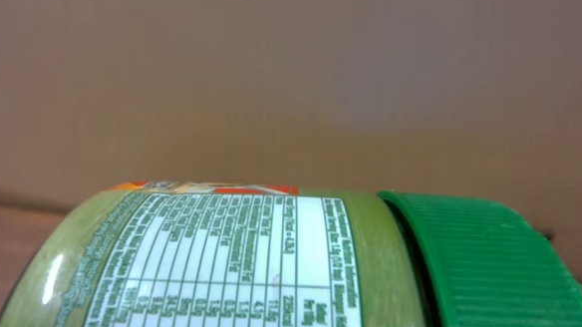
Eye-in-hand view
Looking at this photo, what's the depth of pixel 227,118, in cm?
22.6 cm
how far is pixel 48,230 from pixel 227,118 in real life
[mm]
277 mm
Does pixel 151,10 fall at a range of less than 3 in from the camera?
no
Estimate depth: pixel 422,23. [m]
0.157 m
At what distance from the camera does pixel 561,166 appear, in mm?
186 mm
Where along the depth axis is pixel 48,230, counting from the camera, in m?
0.349 m
